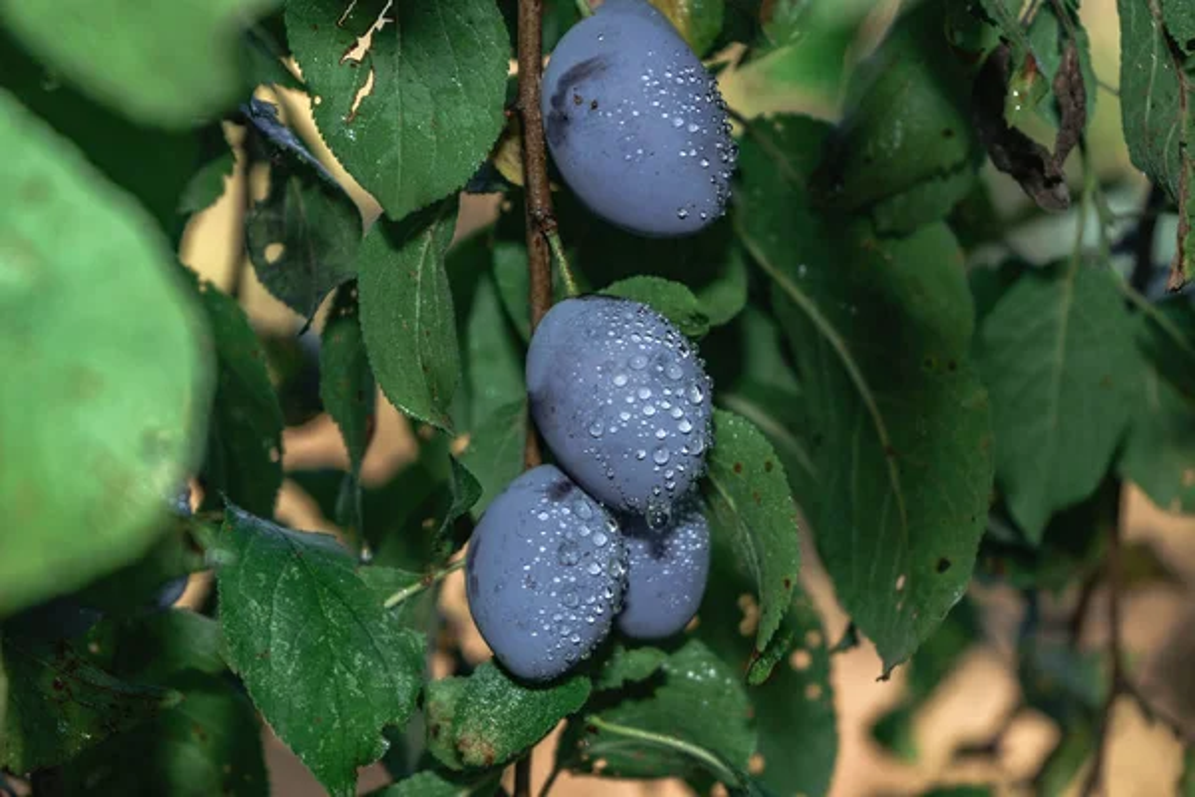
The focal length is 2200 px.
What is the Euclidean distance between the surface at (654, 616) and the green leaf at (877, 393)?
3.5 in
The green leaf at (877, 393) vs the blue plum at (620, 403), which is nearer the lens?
the blue plum
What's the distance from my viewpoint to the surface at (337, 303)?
17.4 in
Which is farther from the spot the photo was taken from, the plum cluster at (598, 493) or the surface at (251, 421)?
the surface at (251, 421)
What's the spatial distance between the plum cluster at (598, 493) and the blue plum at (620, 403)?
0.8 in
